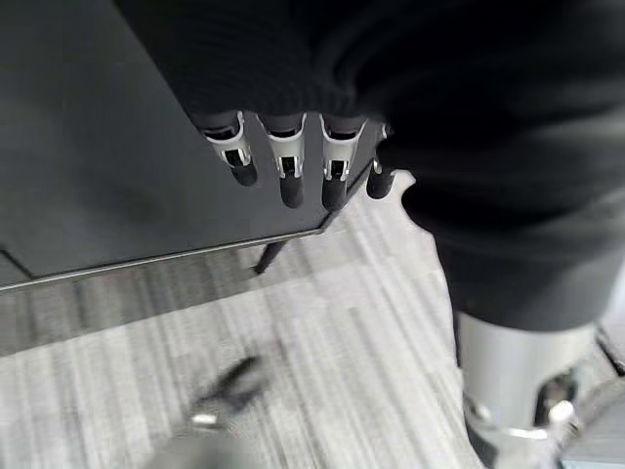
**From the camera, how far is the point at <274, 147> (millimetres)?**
Roughly 139mm from the viewpoint.

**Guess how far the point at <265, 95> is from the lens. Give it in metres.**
I'd estimate 0.074m.

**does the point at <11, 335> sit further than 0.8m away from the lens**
no

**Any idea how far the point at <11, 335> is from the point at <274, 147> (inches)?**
Somewhere around 24.2in.

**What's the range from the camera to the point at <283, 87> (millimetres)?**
I'd estimate 70mm.

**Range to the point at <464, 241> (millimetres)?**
The depth is 65mm.

